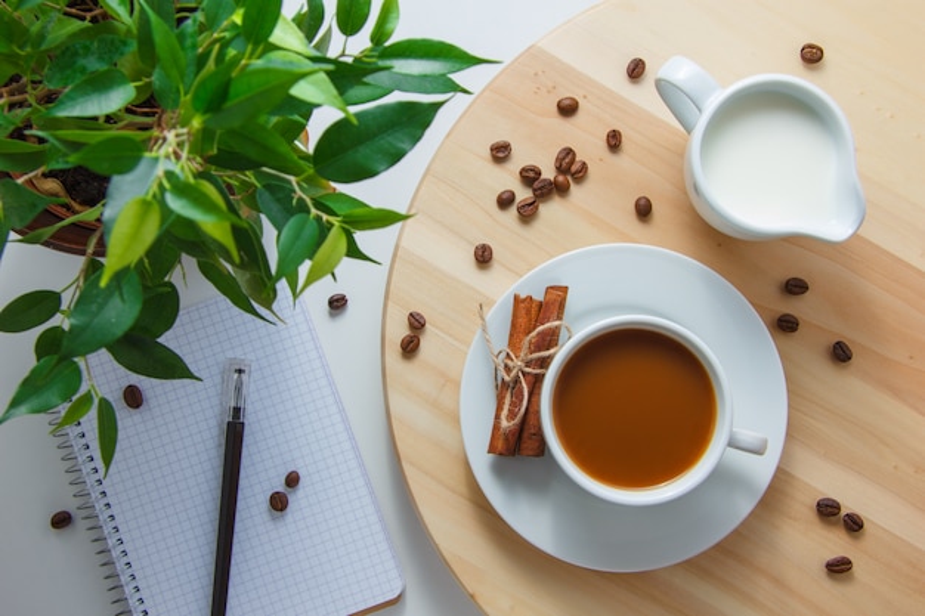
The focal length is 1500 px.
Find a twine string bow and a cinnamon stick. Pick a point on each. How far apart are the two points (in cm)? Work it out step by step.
Twine string bow: at (519, 368), depth: about 66.8 cm
Cinnamon stick: at (532, 406), depth: about 67.7 cm
Difference across the image: about 1.9 cm
Depth difference = 67.7 - 66.8 = 0.9 cm
Straight-line distance = sqrt(difference across the image^2 + depth difference^2) = sqrt(1.9^2 + 0.9^2) = 2.1 cm
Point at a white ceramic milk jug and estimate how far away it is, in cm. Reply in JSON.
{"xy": [764, 154], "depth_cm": 67.4}
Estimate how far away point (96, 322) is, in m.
0.504
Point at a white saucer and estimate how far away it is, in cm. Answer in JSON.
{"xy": [581, 510], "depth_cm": 67.5}
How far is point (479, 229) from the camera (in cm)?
68.5
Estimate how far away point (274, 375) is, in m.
0.737
